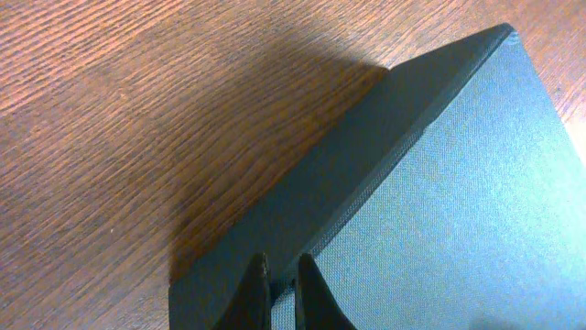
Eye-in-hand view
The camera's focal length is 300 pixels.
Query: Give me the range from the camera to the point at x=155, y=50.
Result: Looks like 15.3cm.
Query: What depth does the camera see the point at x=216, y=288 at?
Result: Roughly 12.0cm.
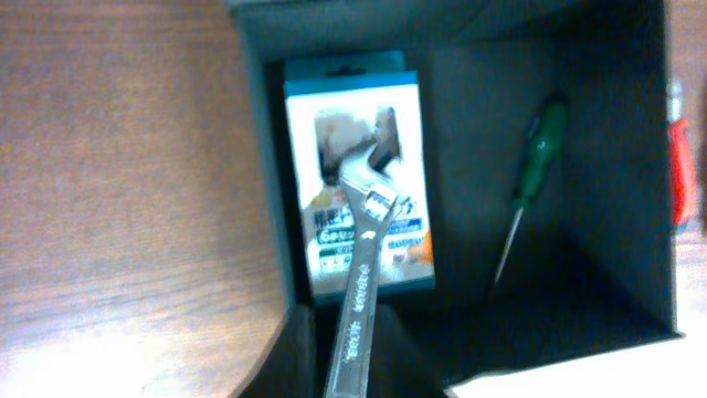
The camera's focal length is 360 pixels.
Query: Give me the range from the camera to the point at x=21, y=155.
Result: Looks like 20.8cm.
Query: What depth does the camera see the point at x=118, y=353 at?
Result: Roughly 22.6cm.
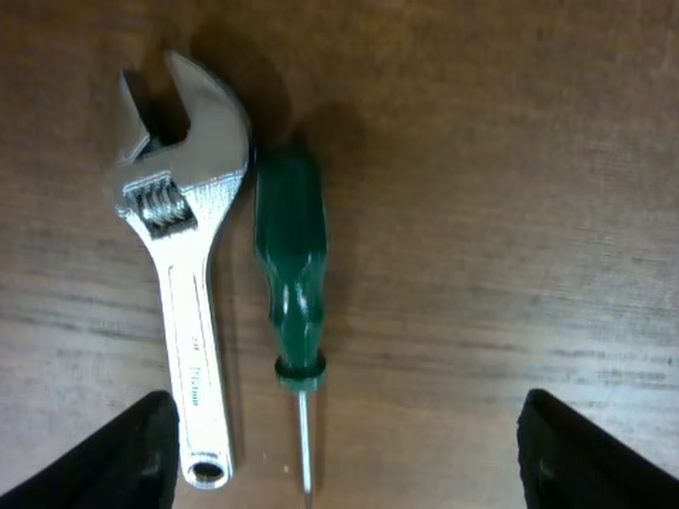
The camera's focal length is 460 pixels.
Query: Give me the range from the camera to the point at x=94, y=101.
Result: Looks like 12.6cm.
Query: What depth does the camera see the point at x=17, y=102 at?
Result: Roughly 12.7cm.
